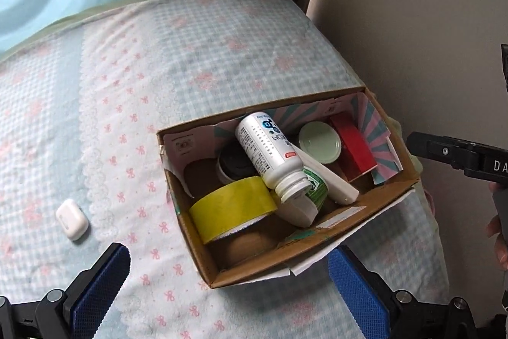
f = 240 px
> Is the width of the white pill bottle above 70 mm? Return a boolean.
false
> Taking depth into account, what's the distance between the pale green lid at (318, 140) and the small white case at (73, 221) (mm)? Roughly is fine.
378 mm
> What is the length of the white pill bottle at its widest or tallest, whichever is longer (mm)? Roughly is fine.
109 mm
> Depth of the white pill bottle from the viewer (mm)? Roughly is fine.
250 mm
